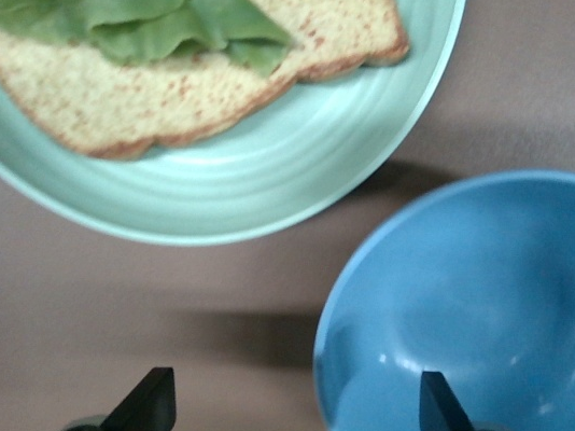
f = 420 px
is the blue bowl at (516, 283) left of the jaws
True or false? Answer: False
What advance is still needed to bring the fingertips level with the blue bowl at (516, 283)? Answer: 0.025 m
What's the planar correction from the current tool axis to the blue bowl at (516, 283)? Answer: Right: 0.096 m, up: 0.038 m
